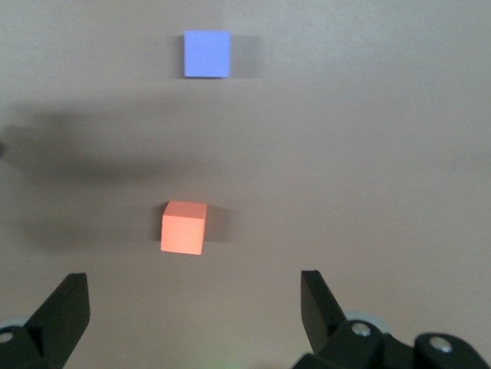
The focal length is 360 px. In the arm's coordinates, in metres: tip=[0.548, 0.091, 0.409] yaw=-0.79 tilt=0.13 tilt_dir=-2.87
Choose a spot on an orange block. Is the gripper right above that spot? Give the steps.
Orange block: at (184, 219)
Where the gripper would land: (225, 124)
Offset right in the picture ≈ -0.062 m
Offset up in the picture ≈ -0.133 m
Picture right, in the arm's axes = (cos(yaw), sin(yaw)) = (cos(-0.79), sin(-0.79)) = (0.704, -0.710)
Picture up, in the arm's axes = (-sin(yaw), cos(yaw)) = (0.710, 0.704)
Move = offset right × picture right + offset up × picture up = -0.062 × (0.704, -0.710) + (-0.133) × (0.710, 0.704) = (-0.138, -0.050) m
New position = tip + move = (0.548, 0.091) + (-0.138, -0.050) = (0.410, 0.041) m
Length of the move = √((-0.138)² + (-0.050)²) = 0.147 m
Lined up (within 0.02 m)? 0.147 ≥ 0.02, so no
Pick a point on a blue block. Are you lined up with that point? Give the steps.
Blue block: at (207, 47)
Where the gripper would land: (225, 124)
Offset right in the picture ≈ -0.022 m
Offset up in the picture ≈ 0.114 m
Picture right, in the arm's axes = (cos(yaw), sin(yaw)) = (cos(-0.79), sin(-0.79)) = (0.704, -0.710)
Picture up, in the arm's axes = (-sin(yaw), cos(yaw)) = (0.710, 0.704)
Move = offset right × picture right + offset up × picture up = -0.022 × (0.704, -0.710) + 0.114 × (0.710, 0.704) = (0.065, 0.096) m
New position = tip + move = (0.548, 0.091) + (0.065, 0.096) = (0.613, 0.187) m
Length of the move = √(0.065² + 0.096²) = 0.116 m
Lined up (within 0.02 m)? 0.116 ≥ 0.02, so no
